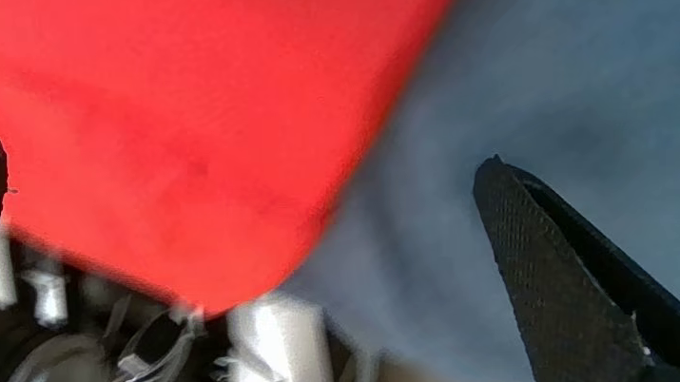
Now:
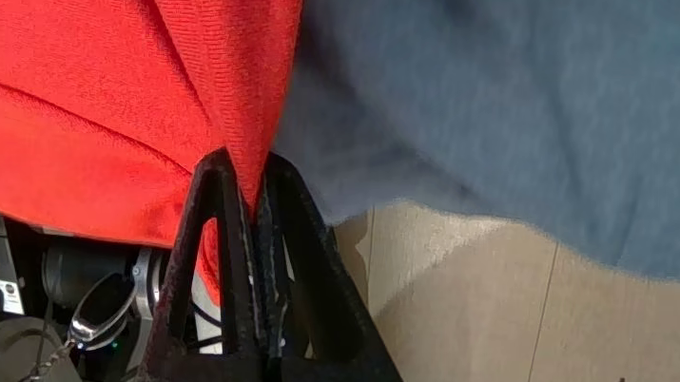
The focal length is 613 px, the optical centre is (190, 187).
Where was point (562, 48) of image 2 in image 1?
out of view
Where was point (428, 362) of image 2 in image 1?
out of view
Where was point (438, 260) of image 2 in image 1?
hidden
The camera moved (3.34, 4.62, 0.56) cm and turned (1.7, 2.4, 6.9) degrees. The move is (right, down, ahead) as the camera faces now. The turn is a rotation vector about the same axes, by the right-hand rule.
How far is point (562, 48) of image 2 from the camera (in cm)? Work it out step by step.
Same point in image 1: out of view, so can't triangulate
Estimated depth ≈ 12.3 cm
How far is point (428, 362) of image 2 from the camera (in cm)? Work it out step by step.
Same point in image 1: out of view, so can't triangulate
Estimated depth ≈ 82.1 cm
